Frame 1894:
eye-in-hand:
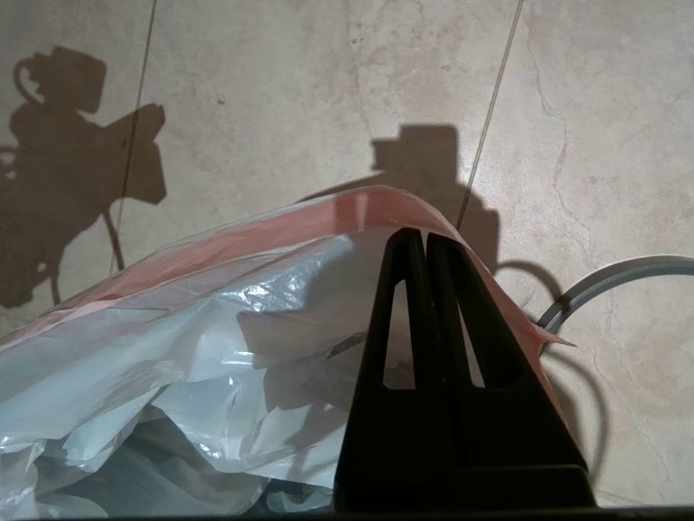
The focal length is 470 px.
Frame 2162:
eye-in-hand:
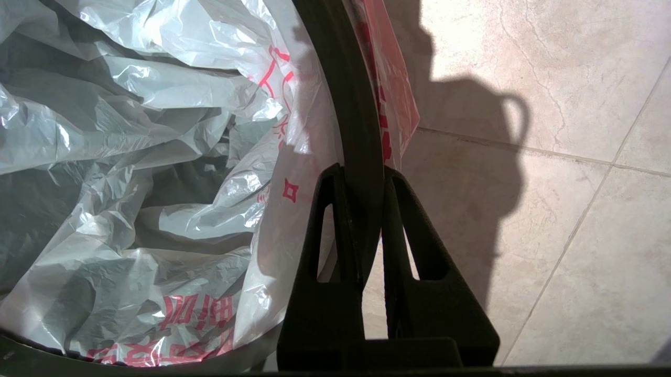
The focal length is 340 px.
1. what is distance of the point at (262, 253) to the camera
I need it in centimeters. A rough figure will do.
16
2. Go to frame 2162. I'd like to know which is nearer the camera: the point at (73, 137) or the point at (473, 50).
point at (73, 137)
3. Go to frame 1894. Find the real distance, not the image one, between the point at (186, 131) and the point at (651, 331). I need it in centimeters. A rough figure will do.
43
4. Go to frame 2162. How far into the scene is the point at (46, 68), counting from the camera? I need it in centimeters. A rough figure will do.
18
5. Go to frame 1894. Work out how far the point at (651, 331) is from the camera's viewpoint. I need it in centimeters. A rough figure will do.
36
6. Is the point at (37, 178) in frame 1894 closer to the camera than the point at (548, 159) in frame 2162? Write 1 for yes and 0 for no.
0
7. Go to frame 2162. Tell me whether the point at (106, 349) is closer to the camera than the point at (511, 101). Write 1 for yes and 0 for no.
1
